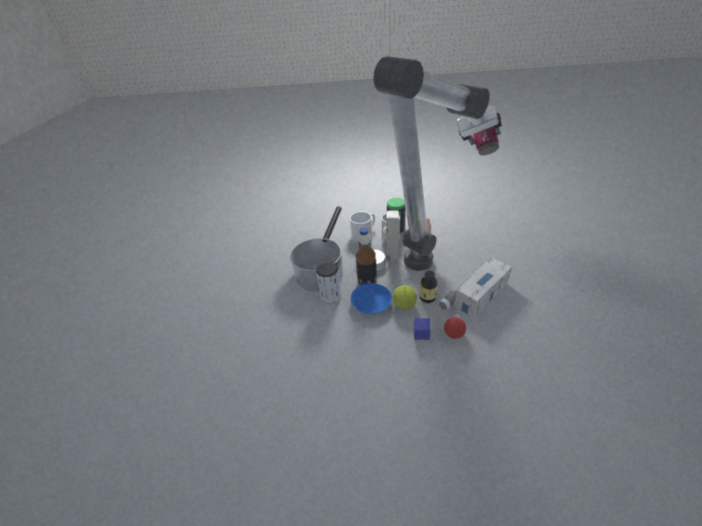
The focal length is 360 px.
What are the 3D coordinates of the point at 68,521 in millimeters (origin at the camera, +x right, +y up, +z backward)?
(-570, -523, -727)

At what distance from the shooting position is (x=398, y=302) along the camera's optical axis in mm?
1059

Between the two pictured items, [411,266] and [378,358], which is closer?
[378,358]

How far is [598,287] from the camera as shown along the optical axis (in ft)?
3.63

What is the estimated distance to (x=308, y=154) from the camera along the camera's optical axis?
2026 mm

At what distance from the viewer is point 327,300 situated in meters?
1.12

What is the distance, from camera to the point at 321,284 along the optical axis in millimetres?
1085

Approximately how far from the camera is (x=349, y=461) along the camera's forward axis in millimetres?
775

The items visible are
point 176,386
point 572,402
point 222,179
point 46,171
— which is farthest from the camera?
point 46,171

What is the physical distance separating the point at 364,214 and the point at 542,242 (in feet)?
2.14

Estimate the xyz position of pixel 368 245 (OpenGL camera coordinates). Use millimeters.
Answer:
(55, 55, -1092)

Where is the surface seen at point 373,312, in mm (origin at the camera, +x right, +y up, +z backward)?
(66, -146, -1059)

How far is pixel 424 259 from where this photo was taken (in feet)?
3.98

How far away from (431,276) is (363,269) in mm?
210

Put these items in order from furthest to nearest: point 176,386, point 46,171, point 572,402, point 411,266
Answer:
point 46,171 > point 411,266 > point 176,386 > point 572,402

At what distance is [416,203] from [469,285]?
0.29 m

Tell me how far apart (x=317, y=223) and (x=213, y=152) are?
1075mm

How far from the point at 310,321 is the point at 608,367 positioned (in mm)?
795

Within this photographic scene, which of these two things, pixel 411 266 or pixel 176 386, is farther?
pixel 411 266

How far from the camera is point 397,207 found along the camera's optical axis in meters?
1.31

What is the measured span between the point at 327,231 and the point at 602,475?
3.166 feet

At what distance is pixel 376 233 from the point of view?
1.40 metres

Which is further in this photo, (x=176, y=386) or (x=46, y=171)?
(x=46, y=171)
